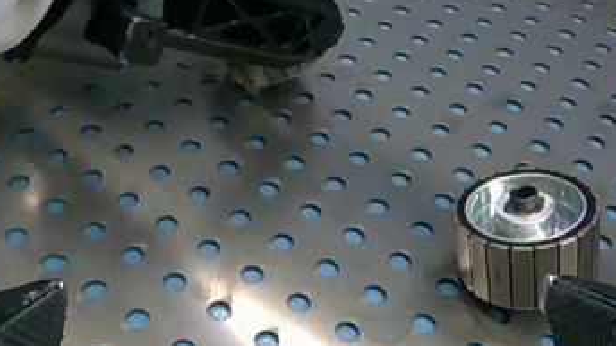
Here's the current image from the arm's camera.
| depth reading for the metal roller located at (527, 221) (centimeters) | 19.0 |
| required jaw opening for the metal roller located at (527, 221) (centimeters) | 3.6 |
